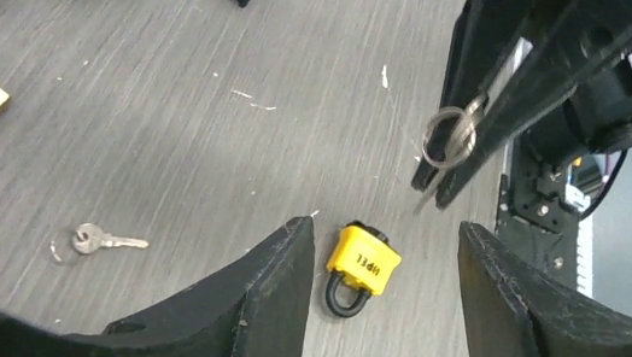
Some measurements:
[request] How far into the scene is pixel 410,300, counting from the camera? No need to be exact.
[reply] approximately 43 cm
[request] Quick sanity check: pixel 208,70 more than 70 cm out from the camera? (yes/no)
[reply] no
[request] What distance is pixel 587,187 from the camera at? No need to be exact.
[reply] approximately 56 cm
